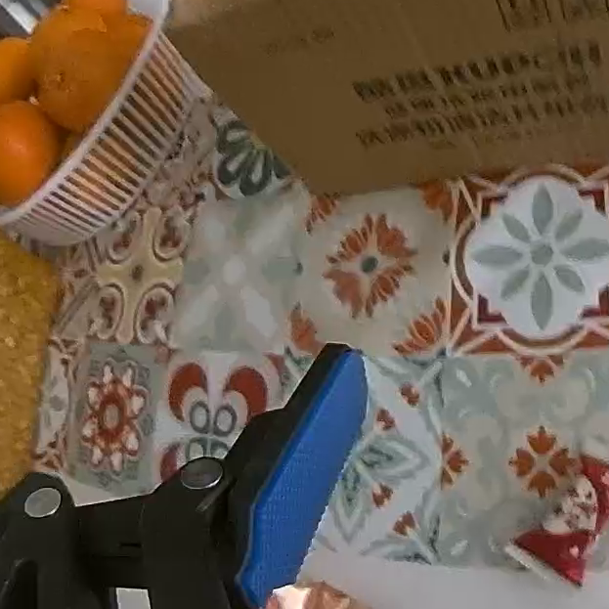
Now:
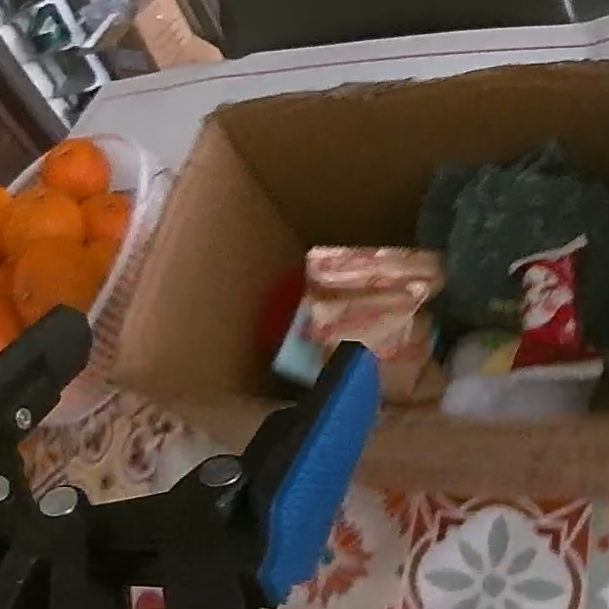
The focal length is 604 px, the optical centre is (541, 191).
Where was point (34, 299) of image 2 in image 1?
[67, 79]
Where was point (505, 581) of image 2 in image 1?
[554, 247]
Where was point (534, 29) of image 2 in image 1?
out of view
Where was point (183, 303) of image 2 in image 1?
out of view
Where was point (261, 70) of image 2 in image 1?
out of view
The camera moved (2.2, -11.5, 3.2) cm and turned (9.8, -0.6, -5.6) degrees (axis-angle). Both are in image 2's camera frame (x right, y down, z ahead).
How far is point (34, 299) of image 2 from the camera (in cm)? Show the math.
In image 1: (67, 79)
Lens distortion: too large to triangulate
Estimated depth: about 27.0 cm
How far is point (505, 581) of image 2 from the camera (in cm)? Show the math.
In image 1: (554, 247)
Lens distortion: too large to triangulate
Estimated depth: about 25.3 cm
